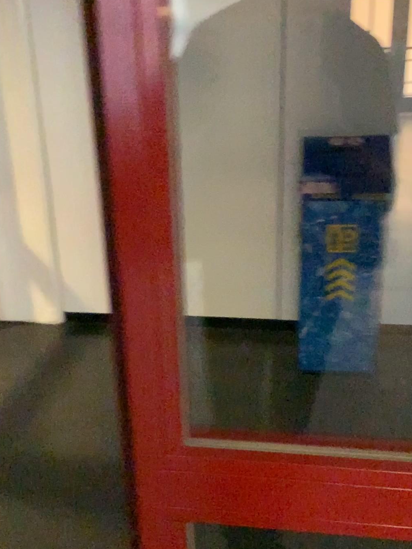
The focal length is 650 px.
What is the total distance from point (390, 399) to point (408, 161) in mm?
1149

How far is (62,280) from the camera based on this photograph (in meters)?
3.68

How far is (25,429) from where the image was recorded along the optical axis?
272 cm

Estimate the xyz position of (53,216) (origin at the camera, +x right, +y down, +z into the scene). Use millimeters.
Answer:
(-841, -318, 3577)

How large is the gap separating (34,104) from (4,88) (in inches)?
6.8

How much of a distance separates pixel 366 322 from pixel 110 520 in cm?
147

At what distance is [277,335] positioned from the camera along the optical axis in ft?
11.2

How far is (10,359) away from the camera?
3343 mm

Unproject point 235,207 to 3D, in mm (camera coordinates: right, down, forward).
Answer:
(70, -159, 1559)

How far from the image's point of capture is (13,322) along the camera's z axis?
12.4ft

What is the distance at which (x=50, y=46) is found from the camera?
3255 millimetres

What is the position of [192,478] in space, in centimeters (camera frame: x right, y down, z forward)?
(-1, 23, 73)

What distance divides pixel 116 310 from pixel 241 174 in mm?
927

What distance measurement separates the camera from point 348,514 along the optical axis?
71 centimetres

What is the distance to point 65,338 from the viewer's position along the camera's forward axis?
3.57m

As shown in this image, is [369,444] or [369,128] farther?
[369,128]

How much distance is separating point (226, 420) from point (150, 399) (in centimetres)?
210

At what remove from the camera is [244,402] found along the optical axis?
2.87m

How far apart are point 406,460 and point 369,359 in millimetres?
2448
